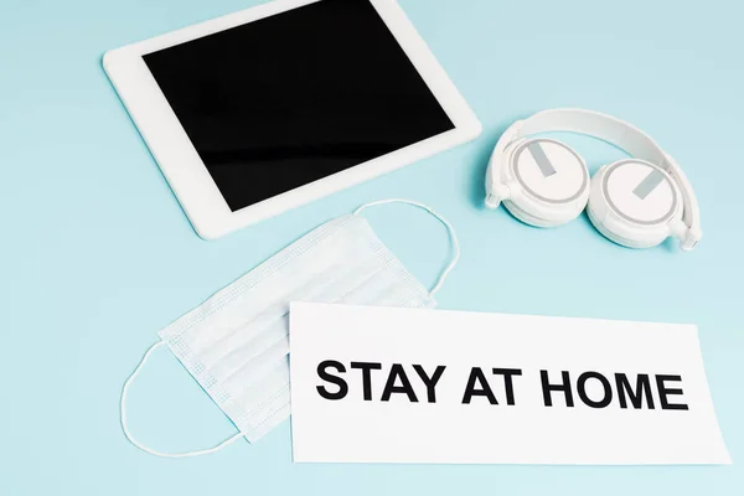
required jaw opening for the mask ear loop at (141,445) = 73 millimetres
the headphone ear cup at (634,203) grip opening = 73 millimetres
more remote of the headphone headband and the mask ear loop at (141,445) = The headphone headband
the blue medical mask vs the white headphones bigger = The blue medical mask
